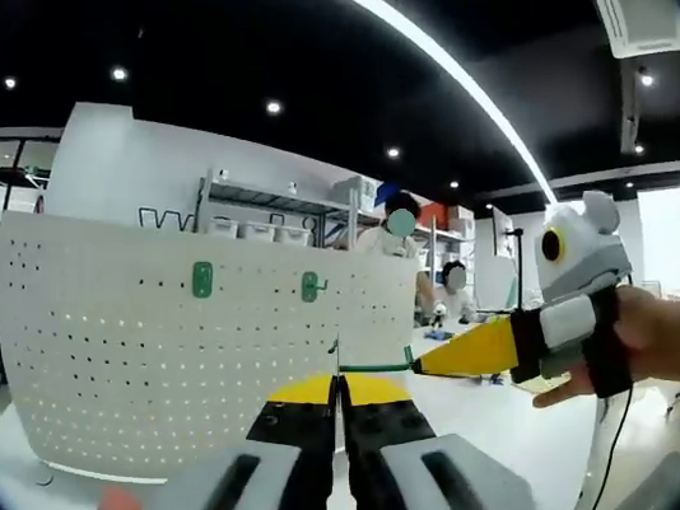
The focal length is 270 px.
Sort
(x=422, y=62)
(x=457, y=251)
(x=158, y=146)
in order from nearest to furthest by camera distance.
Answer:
(x=422, y=62)
(x=158, y=146)
(x=457, y=251)

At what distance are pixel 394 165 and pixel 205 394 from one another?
4124 mm

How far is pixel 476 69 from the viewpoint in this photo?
188.7cm

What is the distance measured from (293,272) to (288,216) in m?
2.754

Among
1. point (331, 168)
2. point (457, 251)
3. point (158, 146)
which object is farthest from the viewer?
point (457, 251)

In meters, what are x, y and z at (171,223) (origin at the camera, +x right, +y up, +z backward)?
(-1.631, 0.299, -2.226)

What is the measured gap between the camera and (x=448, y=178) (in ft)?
14.397

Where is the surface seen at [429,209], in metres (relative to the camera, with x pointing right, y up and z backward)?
(1.608, 0.812, -4.583)

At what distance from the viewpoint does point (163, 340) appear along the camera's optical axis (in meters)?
0.261

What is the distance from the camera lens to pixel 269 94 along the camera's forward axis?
2353mm

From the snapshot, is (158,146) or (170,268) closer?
(170,268)

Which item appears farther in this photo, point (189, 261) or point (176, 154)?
point (176, 154)

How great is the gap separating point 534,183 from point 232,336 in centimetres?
563.3

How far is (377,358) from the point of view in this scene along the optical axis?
463 mm

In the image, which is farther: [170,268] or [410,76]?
[410,76]

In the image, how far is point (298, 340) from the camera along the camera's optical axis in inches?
14.62

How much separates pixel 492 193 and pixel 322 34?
4.413 m

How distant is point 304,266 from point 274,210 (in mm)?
2668

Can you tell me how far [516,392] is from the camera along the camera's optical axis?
0.588 meters

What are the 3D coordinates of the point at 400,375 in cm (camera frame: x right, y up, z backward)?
(12.4, -24.8, -50.3)

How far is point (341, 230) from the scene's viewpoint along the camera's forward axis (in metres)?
3.441

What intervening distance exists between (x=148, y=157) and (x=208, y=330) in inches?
105.78

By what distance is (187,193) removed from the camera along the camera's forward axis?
2.339m
